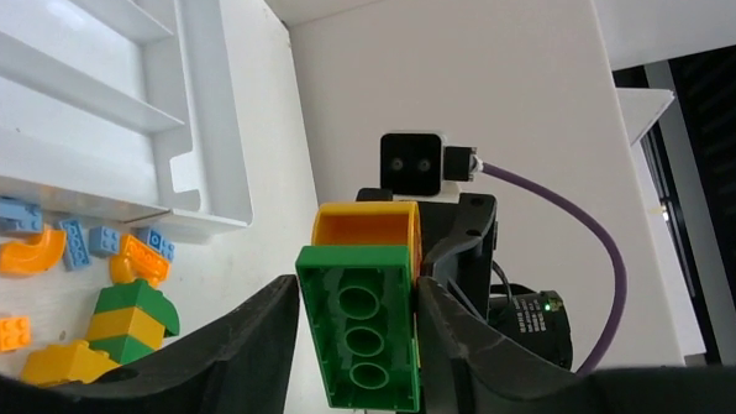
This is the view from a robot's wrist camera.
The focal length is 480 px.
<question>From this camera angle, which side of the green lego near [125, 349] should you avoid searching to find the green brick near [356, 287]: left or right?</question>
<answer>left</answer>
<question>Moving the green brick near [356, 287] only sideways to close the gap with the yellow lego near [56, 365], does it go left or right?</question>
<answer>left</answer>
